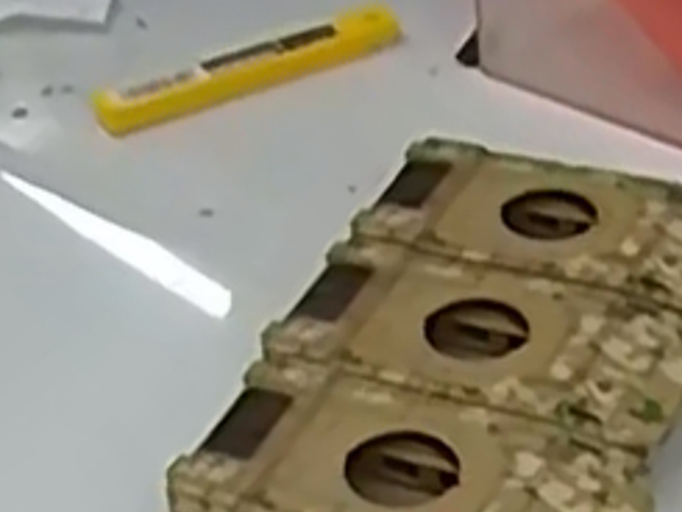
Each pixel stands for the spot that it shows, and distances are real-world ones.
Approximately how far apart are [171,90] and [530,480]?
0.223 m

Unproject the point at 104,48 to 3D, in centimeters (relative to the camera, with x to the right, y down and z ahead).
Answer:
(-7.9, -6.9, 58.0)

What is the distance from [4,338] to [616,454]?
16.3cm

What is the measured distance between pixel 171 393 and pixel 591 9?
0.691 feet

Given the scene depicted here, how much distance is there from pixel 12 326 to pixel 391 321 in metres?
0.102

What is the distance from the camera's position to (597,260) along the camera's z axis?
1.393 feet

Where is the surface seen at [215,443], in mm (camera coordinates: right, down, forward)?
(-28, 41, 379)

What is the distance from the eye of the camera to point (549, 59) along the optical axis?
56.2 cm

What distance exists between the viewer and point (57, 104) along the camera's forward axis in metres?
0.562

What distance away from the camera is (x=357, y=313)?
0.414m

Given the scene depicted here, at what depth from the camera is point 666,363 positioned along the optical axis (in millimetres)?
396

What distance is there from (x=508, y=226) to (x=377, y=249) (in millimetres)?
36

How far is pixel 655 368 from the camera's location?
15.51 inches

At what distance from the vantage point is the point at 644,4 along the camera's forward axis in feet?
1.630

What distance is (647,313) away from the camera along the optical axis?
409 mm

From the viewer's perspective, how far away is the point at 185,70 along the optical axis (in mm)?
542

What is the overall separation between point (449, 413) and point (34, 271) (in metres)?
0.130

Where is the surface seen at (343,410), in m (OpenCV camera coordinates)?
(0.001, 0.034, 0.384)
